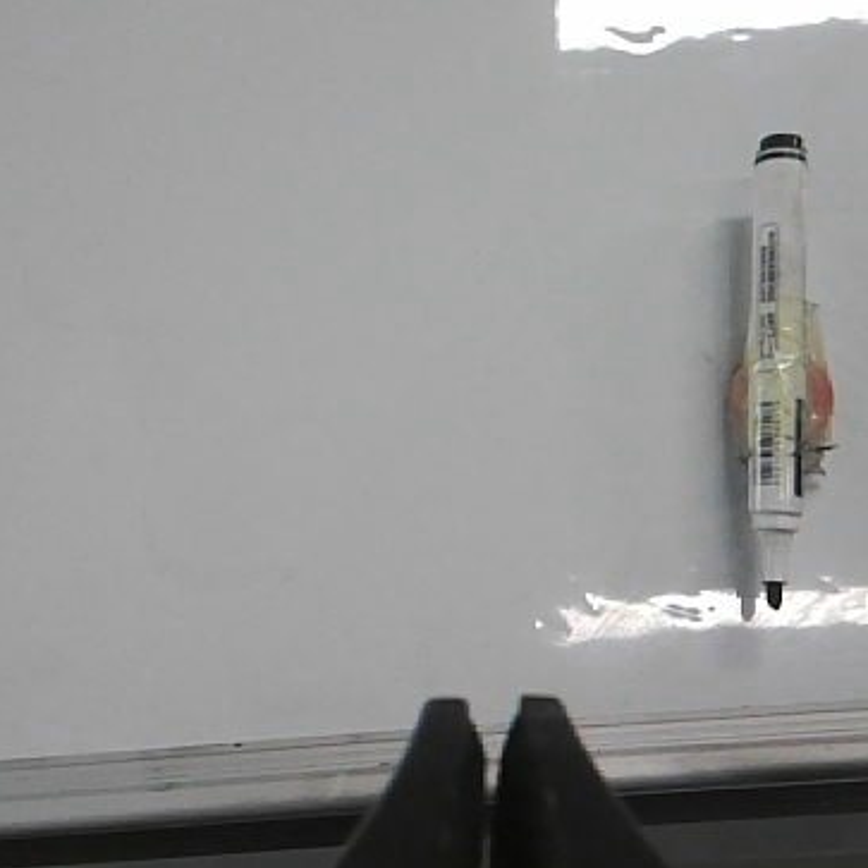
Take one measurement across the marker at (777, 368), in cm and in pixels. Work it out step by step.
Physical size: about 13.7 cm
Edge pixels: (777, 135), (777, 608)
Size in the image = 608 - 135 = 473 px
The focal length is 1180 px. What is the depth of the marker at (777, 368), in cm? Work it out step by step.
Distance = focal length * physical size / size in the image = 1180 * 13.7 / 473 = 34.2 cm
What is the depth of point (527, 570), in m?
0.339
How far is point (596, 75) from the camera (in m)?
0.377
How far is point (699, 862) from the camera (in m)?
0.346
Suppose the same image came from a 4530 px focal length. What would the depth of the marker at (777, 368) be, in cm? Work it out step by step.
Distance = focal length * physical size / size in the image = 4530 * 13.7 / 473 = 131.2 cm
